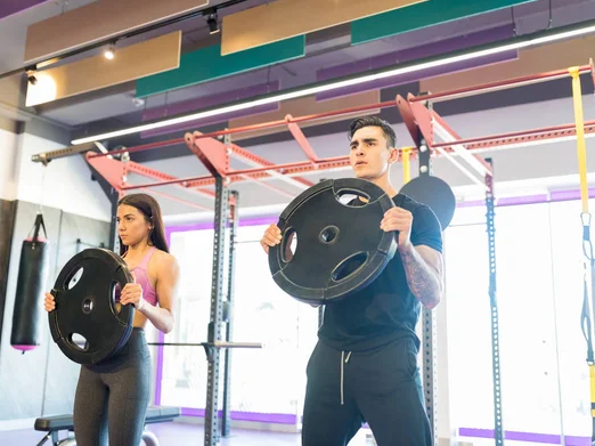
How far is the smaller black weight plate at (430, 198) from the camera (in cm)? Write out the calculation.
Edges: (405, 183), (450, 223)
Real size ~ 24.4 cm
Size in the image = sqrt((450 - 405)**2 + (223 - 183)**2) = 60 px
Focal length ~ 600 px
Distance from the camera = focal length * real size / size in the image = 600 * 24.4 / 60 = 244.0 cm
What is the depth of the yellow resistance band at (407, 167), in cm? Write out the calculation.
Edges: (406, 146), (404, 183)
Real size ~ 24.2 cm
Size in the image = sqrt((406 - 404)**2 + (183 - 146)**2) = 37 px
Distance from the camera = focal length * real size / size in the image = 600 * 24.2 / 37 = 392.4 cm
